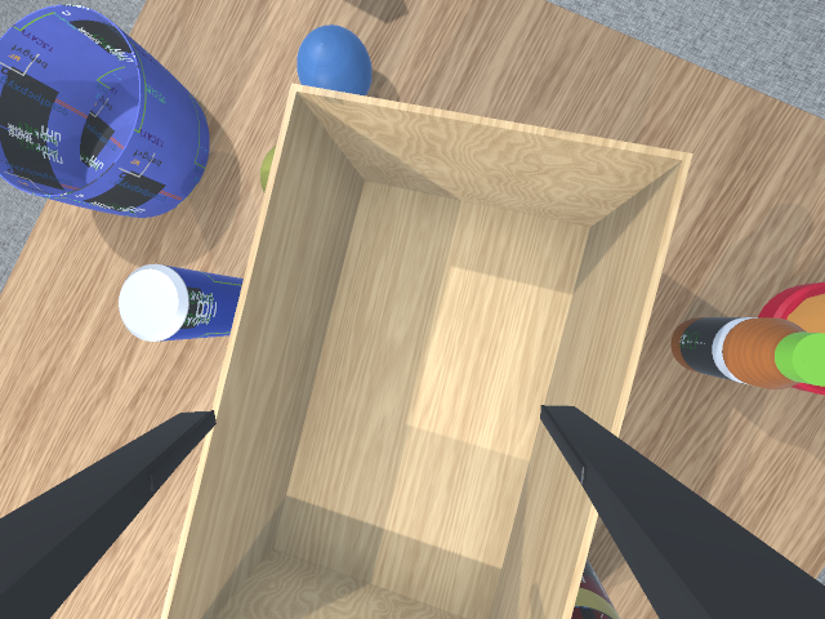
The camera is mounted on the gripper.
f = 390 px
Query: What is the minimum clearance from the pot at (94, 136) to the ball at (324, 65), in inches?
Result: ~4.5 inches.
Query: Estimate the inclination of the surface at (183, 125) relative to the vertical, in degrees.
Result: ~3 degrees.
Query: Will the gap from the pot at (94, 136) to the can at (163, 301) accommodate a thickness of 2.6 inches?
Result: Yes.
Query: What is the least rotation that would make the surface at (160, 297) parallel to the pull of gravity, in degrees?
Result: ~90 degrees.
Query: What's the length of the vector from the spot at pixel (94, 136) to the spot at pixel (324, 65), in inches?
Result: ~11.3 inches.
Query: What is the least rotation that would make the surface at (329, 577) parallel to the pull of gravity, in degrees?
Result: ~0 degrees.
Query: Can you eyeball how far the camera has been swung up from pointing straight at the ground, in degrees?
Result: ~8 degrees.
